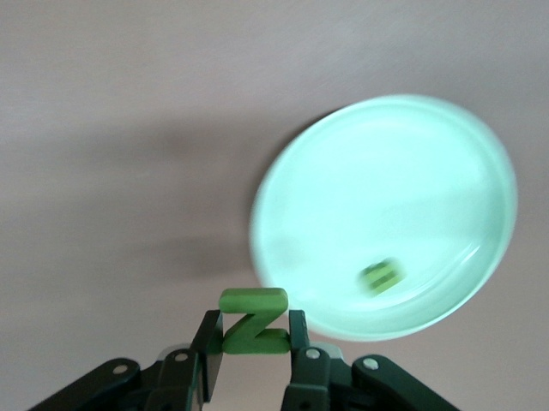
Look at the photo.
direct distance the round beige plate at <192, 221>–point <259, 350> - not in the image
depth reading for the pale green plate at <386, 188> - 26.6 centimeters
